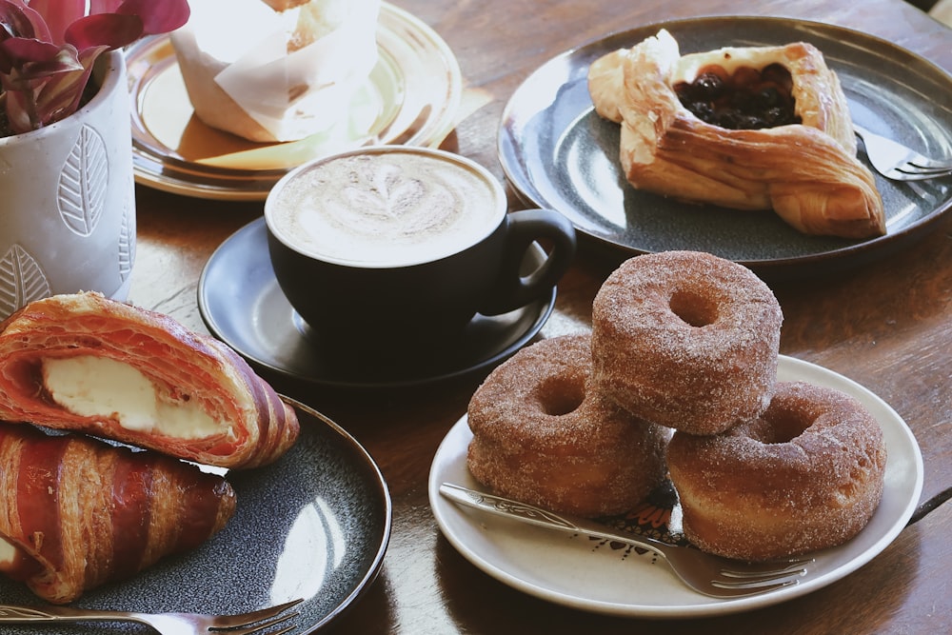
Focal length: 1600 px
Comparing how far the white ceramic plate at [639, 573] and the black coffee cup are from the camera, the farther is the black coffee cup.
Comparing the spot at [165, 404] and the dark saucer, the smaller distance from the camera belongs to the spot at [165, 404].
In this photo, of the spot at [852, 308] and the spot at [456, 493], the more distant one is the spot at [852, 308].
